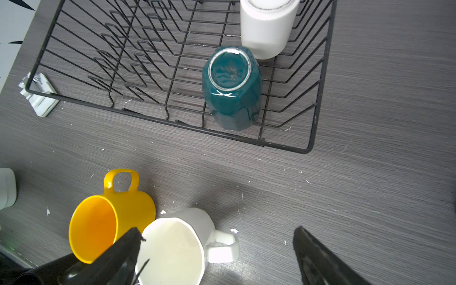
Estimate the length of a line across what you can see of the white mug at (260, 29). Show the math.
Physical span ~ 7.6 cm
Opposite edges: (240, 29), (291, 29)
Apparent span = 291 - 240 = 51 px
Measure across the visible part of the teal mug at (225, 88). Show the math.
Physical span ~ 6.8 cm
Opposite edges: (202, 88), (261, 88)
Apparent span = 261 - 202 = 59 px
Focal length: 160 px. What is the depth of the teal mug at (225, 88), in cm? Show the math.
Depth = focal length * physical span / apparent span = 160 * 6.8 / 59 = 18.4 cm
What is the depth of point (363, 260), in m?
0.231
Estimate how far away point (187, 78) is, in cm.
34.1
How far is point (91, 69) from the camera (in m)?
0.402
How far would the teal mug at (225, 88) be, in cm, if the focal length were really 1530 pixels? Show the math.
Depth = focal length * physical span / apparent span = 1530 * 6.8 / 59 = 176.3 cm
